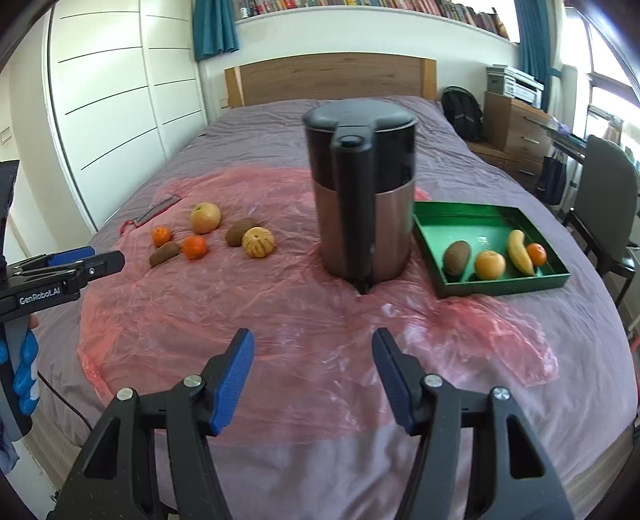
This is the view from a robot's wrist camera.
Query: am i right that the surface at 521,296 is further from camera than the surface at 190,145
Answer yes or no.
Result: No.
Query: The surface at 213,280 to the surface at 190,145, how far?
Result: 1169 mm.
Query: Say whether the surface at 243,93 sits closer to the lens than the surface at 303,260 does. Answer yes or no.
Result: No.
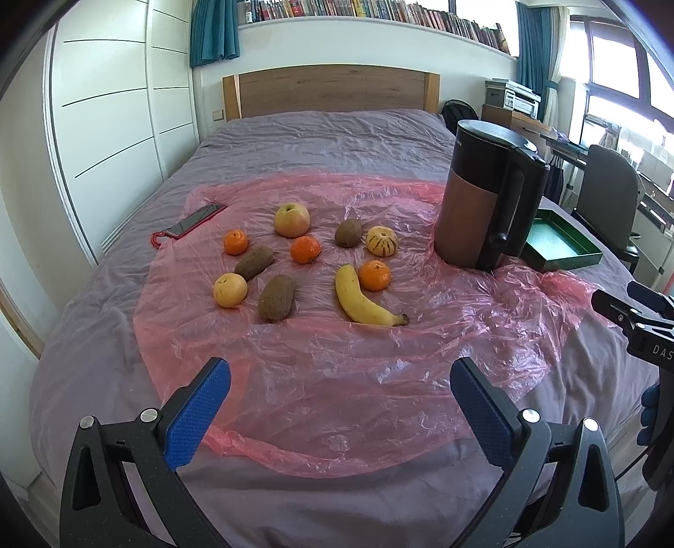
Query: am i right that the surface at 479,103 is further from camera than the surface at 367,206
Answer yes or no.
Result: Yes.
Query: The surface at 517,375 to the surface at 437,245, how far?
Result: 271 mm.
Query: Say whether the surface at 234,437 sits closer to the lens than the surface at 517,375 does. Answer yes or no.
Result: Yes.
